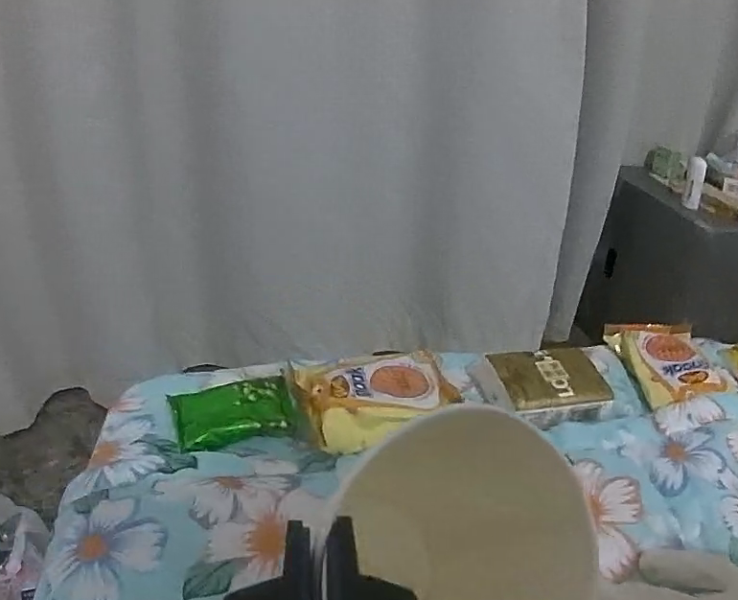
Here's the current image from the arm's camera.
### depth from camera for the spot at x=585, y=215
Answer in cm. Round it. Tell me briefly.
Looks like 114cm.

### How far does the spot at x=12, y=101 sit from the spot at x=585, y=215, in cm? Round it. Answer in a sentence.
It comes to 106cm.

### I'm checking: the spot at x=198, y=484 further than 70cm from the camera? (yes/no)
No

### Judging from the image, how far is the spot at x=25, y=565 from the spot at x=548, y=470, in cm? Round it. Tell me briefly.
Roughly 75cm in a straight line.

### Where along the depth axis is the spot at x=584, y=591, counting from the camera, in cm? Round it. Answer in a sentence.
The spot at x=584, y=591 sits about 12cm away.

### Does the camera see the spot at x=160, y=272 from a shorter distance than the spot at x=12, y=101? (yes/no)
No

